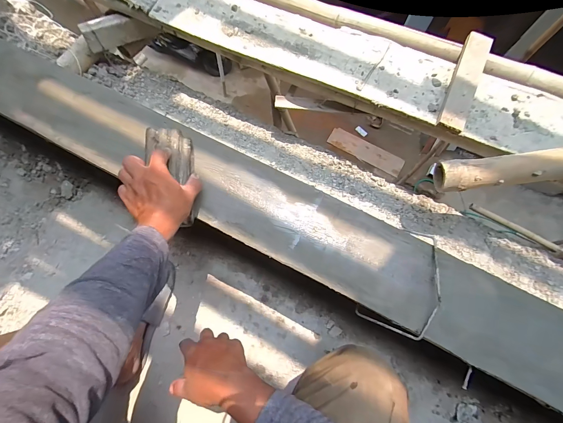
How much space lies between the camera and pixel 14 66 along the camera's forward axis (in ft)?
1.867

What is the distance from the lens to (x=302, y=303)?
0.663 meters

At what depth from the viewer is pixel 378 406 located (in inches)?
14.81

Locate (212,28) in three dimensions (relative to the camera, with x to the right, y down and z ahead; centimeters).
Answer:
(-16.4, -43.7, 67.2)

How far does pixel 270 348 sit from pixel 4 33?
1.167 m

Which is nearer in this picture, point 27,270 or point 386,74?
point 386,74

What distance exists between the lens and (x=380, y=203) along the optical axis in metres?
0.719

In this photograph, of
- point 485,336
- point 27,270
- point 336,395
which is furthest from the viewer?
point 27,270

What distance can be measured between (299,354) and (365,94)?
1.984 ft

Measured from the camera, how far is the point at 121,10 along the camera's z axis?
73.0 centimetres

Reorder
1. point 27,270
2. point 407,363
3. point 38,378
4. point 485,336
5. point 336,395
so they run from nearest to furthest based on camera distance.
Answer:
point 38,378
point 336,395
point 485,336
point 407,363
point 27,270

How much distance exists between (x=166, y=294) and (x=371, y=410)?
488 mm

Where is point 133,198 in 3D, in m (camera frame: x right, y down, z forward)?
(-0.221, -0.020, 0.419)

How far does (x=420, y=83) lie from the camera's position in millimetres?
628

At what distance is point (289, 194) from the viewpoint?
0.503m

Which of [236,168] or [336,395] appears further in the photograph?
[236,168]

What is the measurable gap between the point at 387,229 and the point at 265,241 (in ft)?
0.695

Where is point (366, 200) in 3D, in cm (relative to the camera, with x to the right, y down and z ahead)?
(21.8, -2.8, 72.2)

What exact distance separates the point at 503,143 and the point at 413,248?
33.2 cm

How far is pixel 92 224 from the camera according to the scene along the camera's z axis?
72.7 cm

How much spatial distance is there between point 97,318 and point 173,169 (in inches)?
10.36

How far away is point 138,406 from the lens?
0.630m

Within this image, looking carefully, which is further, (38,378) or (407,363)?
(407,363)
